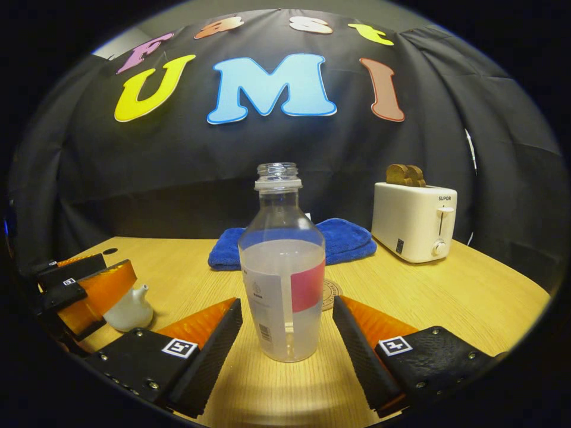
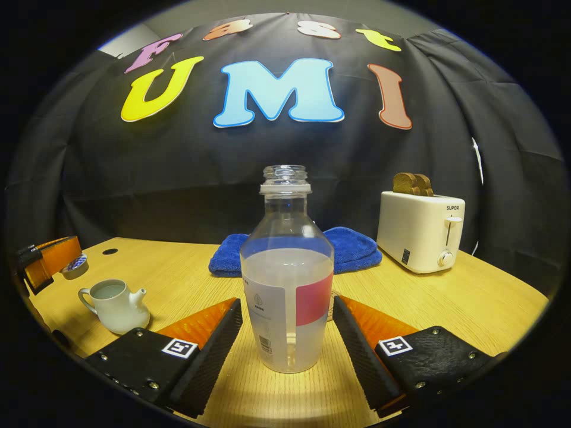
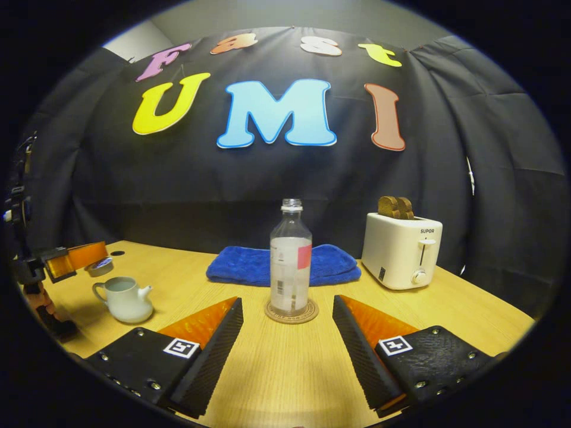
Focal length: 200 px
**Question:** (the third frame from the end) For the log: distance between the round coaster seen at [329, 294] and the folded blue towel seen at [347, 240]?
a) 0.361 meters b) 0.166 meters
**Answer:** b)

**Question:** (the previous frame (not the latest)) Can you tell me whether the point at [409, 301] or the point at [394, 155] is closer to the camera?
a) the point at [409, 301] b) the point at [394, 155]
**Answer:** a)

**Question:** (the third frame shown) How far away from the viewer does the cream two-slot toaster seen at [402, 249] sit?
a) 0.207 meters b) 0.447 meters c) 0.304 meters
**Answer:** c)

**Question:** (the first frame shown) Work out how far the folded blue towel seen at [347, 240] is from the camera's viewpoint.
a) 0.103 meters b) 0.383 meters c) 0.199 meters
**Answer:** b)

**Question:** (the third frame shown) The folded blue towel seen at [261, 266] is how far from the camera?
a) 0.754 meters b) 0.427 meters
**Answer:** b)

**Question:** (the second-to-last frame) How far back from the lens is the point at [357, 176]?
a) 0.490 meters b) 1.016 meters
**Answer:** a)

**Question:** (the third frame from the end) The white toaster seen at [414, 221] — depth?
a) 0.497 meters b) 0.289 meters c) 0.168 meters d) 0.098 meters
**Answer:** b)

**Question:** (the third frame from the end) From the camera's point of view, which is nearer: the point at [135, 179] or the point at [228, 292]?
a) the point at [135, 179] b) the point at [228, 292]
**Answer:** b)

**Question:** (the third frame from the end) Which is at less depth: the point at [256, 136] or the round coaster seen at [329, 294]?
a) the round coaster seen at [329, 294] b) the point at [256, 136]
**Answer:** a)

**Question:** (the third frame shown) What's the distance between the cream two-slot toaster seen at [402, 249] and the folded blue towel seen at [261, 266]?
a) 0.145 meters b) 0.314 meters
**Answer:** b)

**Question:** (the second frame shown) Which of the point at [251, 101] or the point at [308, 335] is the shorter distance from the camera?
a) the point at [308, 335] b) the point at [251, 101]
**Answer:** a)

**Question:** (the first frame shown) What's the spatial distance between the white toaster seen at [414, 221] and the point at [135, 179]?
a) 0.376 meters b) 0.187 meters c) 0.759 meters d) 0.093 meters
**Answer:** c)

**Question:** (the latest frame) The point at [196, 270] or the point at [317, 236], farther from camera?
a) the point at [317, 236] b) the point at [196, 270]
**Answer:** a)

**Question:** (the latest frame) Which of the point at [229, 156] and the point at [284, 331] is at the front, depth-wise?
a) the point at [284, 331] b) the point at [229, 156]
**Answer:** a)

